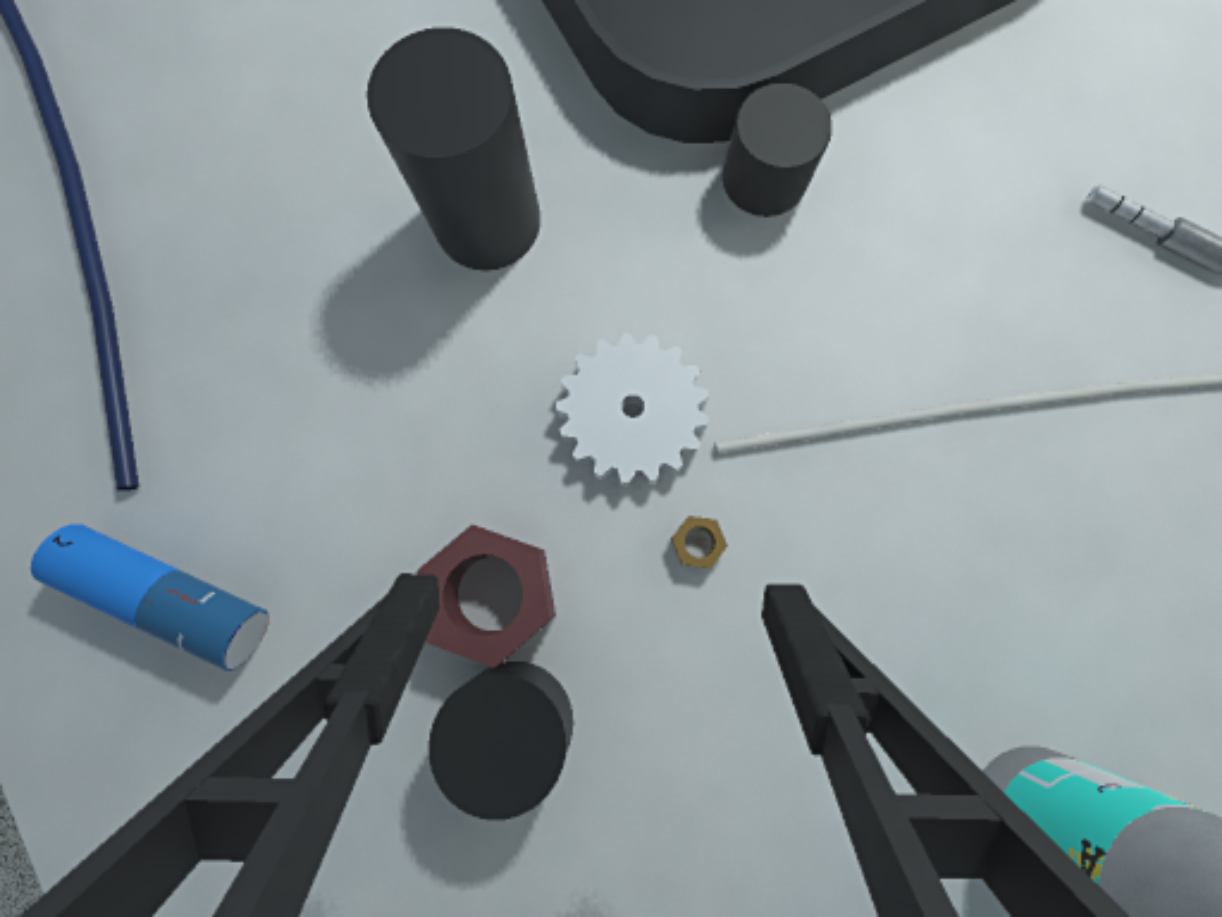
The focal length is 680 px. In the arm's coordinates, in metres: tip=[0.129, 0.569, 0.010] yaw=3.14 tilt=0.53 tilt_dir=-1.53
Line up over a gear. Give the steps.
Gear: pixel (643, 388)
Going straight down, the gripper lands at: (609, 587)
Error right in the image ≈ 0.010 m
Error up in the image ≈ 0.067 m
Image right, in the arm's axes = (cos(yaw), sin(yaw)) = (cos(3.14), sin(3.14)) = (-1.000, 0.002)
Image up, in the arm's axes = (-sin(yaw), cos(yaw)) = (-0.002, -1.000)
Move = error right * image right + error up * image up = 0.010 * (-1.000, 0.002) + 0.067 * (-0.002, -1.000) = (-0.010, -0.067) m
Target = tip + move = (0.129, 0.569) + (-0.010, -0.067) = (0.119, 0.502) m
Distance to move = sqrt((-0.010)^2 + (-0.067)^2) = 0.068 m
Lined up before the move (within 0.02 m)? 0.068 >= 0.02, so no
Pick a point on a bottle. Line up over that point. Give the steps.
Bottle: pixel (1120, 832)
Going straight down, the gripper lands at: (609, 587)
Error right in the image ≈ 0.123 m
Error up in the image ≈ -0.053 m
Image right, in the arm's axes = (cos(yaw), sin(yaw)) = (cos(3.14), sin(3.14)) = (-1.000, 0.002)
Image up, in the arm's axes = (-sin(yaw), cos(yaw)) = (-0.002, -1.000)
Move = error right * image right + error up * image up = 0.123 * (-1.000, 0.002) + (-0.053) * (-0.002, -1.000) = (-0.123, 0.053) m
Target = tip + move = (0.129, 0.569) + (-0.123, 0.053) = (0.006, 0.622) m
Distance to move = sqrt((-0.123)^2 + 0.053^2) = 0.134 m
Lined up before the move (within 0.02 m)? 0.134 >= 0.02, so no
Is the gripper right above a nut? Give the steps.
Nut: pixel (712, 531)
Going straight down, the gripper lands at: (609, 587)
Error right in the image ≈ 0.034 m
Error up in the image ≈ 0.019 m
Image right, in the arm's axes = (cos(yaw), sin(yaw)) = (cos(3.14), sin(3.14)) = (-1.000, 0.002)
Image up, in the arm's axes = (-sin(yaw), cos(yaw)) = (-0.002, -1.000)
Move = error right * image right + error up * image up = 0.034 * (-1.000, 0.002) + 0.019 * (-0.002, -1.000) = (-0.034, -0.019) m
Target = tip + move = (0.129, 0.569) + (-0.034, -0.019) = (0.095, 0.550) m
Distance to move = sqrt((-0.034)^2 + (-0.019)^2) = 0.039 m
Lined up (within 0.02 m)? 0.039 >= 0.02, so no
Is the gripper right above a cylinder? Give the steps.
Cylinder: pixel (502, 741)
Going straight down, the gripper lands at: (609, 587)
Error right in the image ≈ -0.029 m
Error up in the image ≈ -0.043 m
Image right, in the arm's axes = (cos(yaw), sin(yaw)) = (cos(3.14), sin(3.14)) = (-1.000, 0.002)
Image up, in the arm's axes = (-sin(yaw), cos(yaw)) = (-0.002, -1.000)
Move = error right * image right + error up * image up = -0.029 * (-1.000, 0.002) + (-0.043) * (-0.002, -1.000) = (0.029, 0.043) m
Target = tip + move = (0.129, 0.569) + (0.029, 0.043) = (0.158, 0.612) m
Distance to move = sqrt(0.029^2 + 0.043^2) = 0.052 m
Lined up (within 0.02 m)? 0.052 >= 0.02, so no
